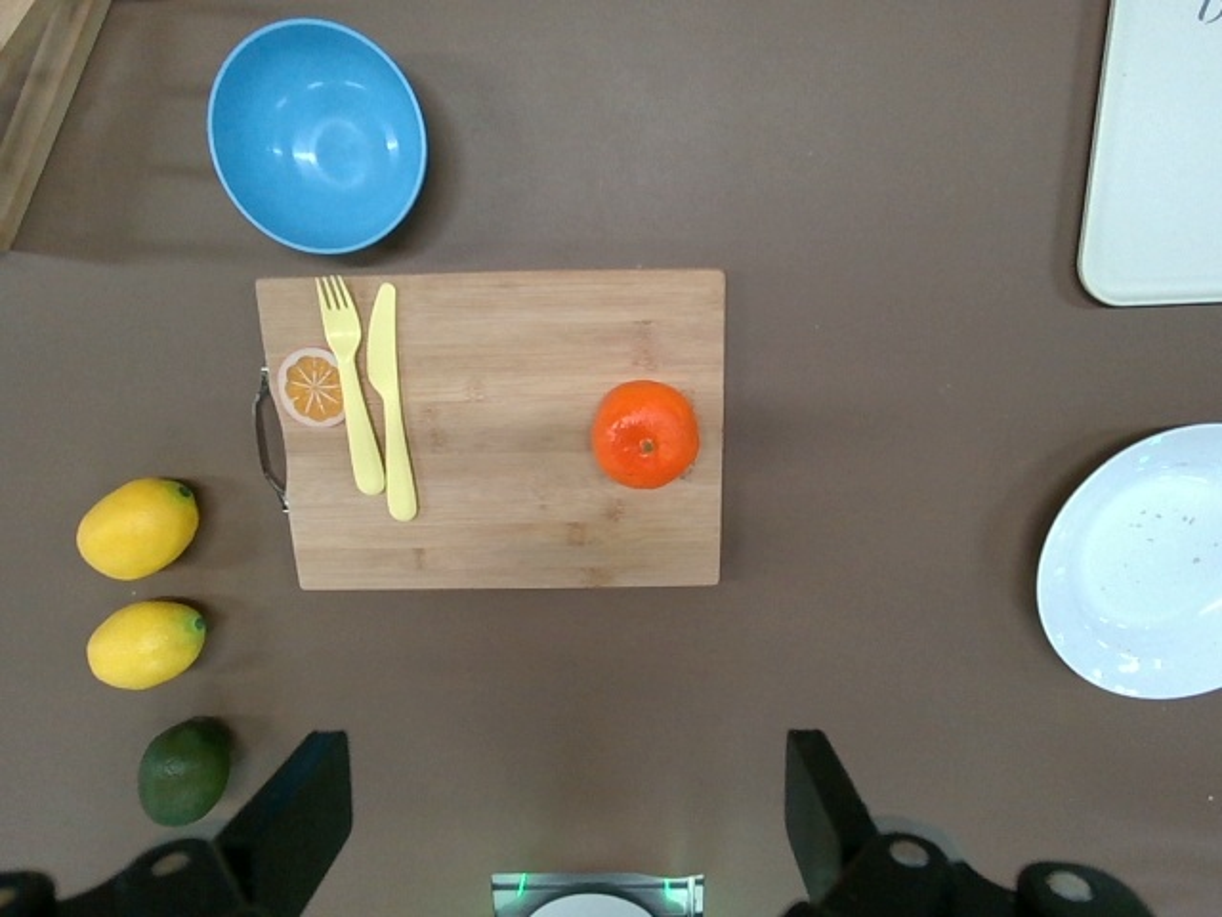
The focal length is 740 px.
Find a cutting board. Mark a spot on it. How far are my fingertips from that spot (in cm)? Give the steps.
Where the fingertips would meet: at (570, 746), depth ≈ 16.4 cm
Cutting board: at (510, 358), depth ≈ 52.7 cm
Ahead = object depth - fingertip depth = 52.7 - 16.4 = 36.3 cm
Right of the fingertips ≈ -6.5 cm
Down from the fingertips ≈ -14.0 cm
Straight-line distance = sqrt(ahead^2 + right^2 + down^2) = sqrt(36.3^2 + (-6.5)^2 + (-14.0)^2) = 39.4 cm
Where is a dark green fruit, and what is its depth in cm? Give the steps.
Location: (184, 765)
Edges: (185, 723), (185, 824)
Size in pixels = 824 - 723 = 101 px
Physical size ≈ 8.0 cm
Depth = focal length * physical size / size in pixels = 740 * 8.0 / 101 = 58.6 cm
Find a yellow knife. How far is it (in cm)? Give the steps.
Location: (384, 339)
Edges: (377, 295), (401, 520)
Size in pixels = sqrt((401 - 377)^2 + (520 - 295)^2) = 226 px
Physical size ≈ 16.4 cm
Depth = focal length * physical size / size in pixels = 740 * 16.4 / 226 = 53.7 cm
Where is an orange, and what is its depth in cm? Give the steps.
Location: (642, 434)
Edges: (590, 434), (697, 434)
Size in pixels = 697 - 590 = 107 px
Physical size ≈ 7.1 cm
Depth = focal length * physical size / size in pixels = 740 * 7.1 / 107 = 49.1 cm
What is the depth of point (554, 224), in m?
0.515
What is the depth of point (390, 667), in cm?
60.7
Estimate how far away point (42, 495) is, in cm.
56.8
